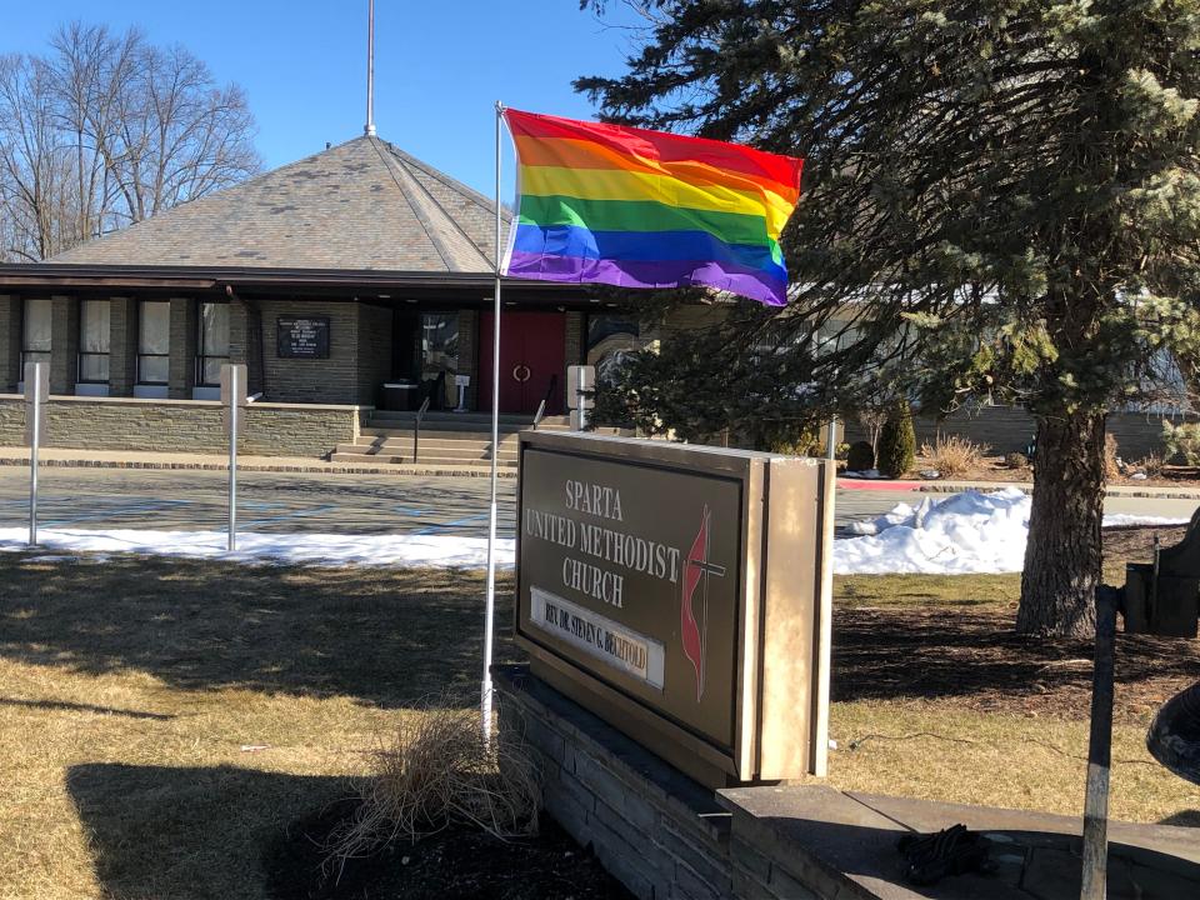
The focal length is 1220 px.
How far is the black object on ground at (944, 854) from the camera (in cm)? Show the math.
Opposite edges: (900, 862), (990, 845)
Physical size: about 23.8 cm
Size in pixels = sqrt((990 - 900)^2 + (862 - 845)^2) = 92 px
Depth = focal length * physical size / size in pixels = 1220 * 23.8 / 92 = 315.6 cm
